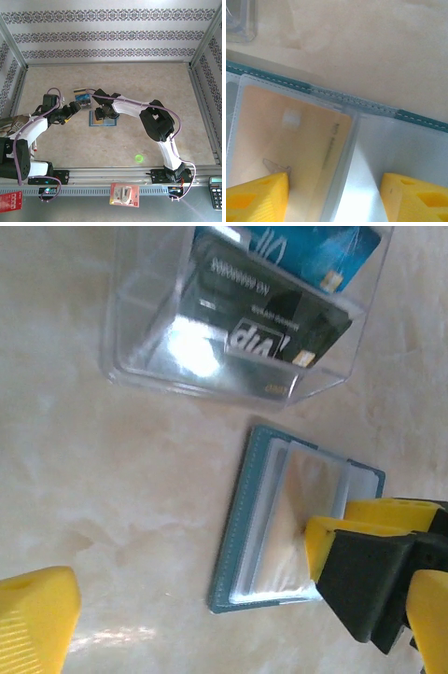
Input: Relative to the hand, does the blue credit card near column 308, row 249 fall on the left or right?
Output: Right.
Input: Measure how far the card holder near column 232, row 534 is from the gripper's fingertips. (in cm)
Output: About 10.1 cm.
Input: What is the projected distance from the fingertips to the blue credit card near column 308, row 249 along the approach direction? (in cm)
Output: About 10.4 cm.
